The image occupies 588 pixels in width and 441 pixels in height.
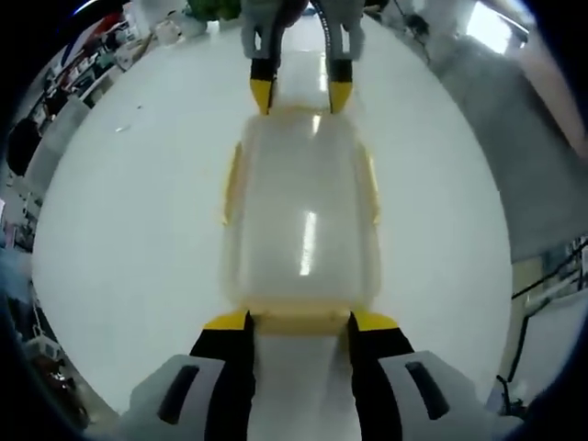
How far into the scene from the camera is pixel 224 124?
0.18 meters

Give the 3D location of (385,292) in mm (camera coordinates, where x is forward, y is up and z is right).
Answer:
(123, -51, 61)

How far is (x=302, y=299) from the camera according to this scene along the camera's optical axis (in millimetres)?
122

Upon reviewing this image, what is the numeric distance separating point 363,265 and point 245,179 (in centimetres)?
11.3

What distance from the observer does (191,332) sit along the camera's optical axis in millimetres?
113

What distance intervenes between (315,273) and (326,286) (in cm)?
1.2

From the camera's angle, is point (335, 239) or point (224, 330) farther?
point (335, 239)

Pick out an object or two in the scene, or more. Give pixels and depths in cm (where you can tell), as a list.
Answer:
- yellow end latch (298, 324): 11.2 cm
- round white table (130, 239)
- clear plastic food container (298, 211)

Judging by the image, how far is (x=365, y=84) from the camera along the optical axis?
0.21 metres

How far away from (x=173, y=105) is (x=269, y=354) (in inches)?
12.98

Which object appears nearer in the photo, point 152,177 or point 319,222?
point 319,222

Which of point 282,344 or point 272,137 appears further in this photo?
point 272,137

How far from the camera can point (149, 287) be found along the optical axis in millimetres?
123

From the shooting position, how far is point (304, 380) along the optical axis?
102mm

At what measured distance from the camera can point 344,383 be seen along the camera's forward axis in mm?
100

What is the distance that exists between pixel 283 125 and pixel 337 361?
0.680 ft

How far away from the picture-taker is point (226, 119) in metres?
0.18

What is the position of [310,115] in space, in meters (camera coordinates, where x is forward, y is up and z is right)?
(0.181, 0.109, 0.011)
